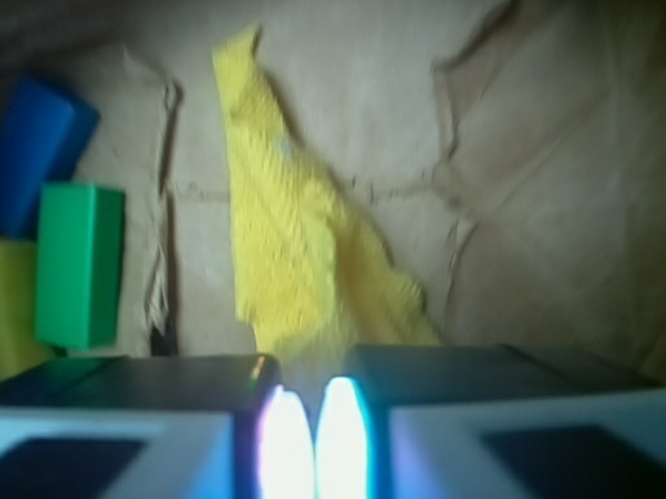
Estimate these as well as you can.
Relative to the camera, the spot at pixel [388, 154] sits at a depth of 14.4 cm.
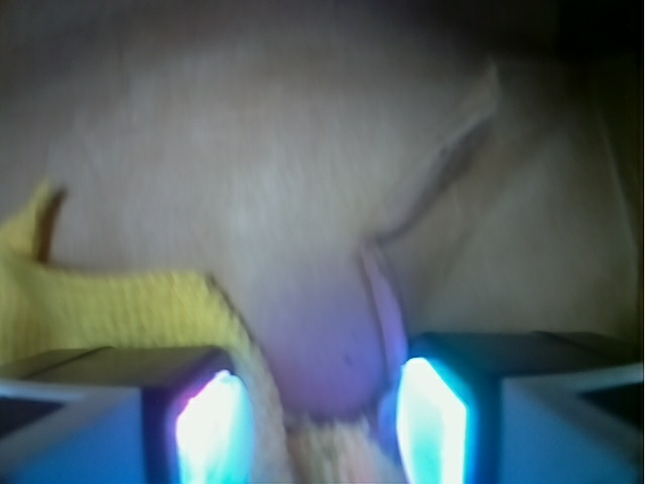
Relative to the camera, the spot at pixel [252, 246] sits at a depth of 6.1 cm.
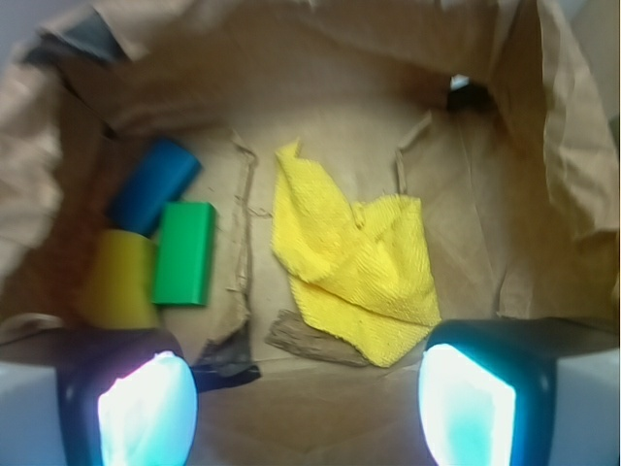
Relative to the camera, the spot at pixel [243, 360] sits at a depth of 18.7 cm.
